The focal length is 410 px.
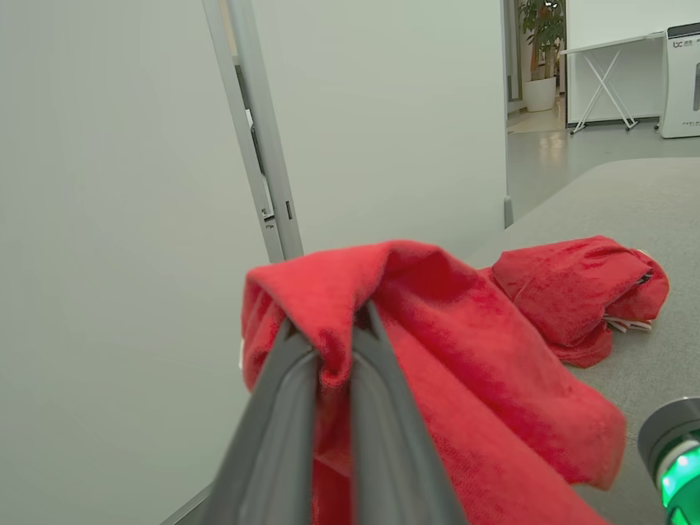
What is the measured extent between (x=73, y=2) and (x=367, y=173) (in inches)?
22.23

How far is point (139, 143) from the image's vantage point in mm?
515

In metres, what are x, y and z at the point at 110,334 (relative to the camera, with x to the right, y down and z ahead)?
(-0.320, 0.097, 0.519)

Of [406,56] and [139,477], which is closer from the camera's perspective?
[139,477]

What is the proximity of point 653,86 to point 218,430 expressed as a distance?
346.4 centimetres

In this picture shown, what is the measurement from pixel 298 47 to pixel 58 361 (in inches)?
23.45

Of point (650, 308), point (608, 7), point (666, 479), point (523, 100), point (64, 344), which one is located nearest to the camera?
point (666, 479)

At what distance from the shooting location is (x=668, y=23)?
2.638 metres

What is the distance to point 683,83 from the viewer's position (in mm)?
2319

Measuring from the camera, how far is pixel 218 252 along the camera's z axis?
0.628m

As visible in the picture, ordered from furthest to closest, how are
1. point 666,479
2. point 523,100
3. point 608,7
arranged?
point 523,100, point 608,7, point 666,479

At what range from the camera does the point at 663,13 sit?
263.6 centimetres

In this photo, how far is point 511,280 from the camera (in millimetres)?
479

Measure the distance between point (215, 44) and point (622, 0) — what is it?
10.900 feet

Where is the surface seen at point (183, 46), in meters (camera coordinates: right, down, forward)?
(-0.229, -0.299, 0.536)

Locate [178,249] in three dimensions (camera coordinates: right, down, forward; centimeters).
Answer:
(-25.0, -1.9, 57.6)

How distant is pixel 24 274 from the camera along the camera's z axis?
1.436 feet

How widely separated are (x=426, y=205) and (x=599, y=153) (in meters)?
2.073

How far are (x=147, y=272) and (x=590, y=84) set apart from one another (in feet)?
11.593

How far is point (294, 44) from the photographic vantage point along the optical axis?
66.6 centimetres

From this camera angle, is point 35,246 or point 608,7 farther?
point 608,7

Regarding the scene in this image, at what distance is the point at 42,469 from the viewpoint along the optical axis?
47.5 centimetres

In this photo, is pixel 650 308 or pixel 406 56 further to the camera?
pixel 406 56
